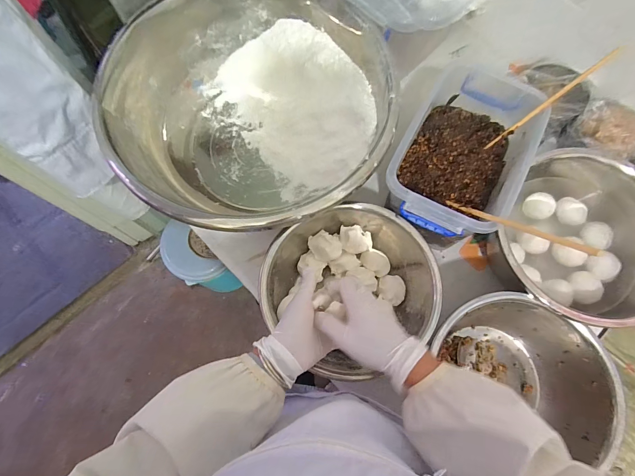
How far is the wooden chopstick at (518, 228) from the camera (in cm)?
42.1
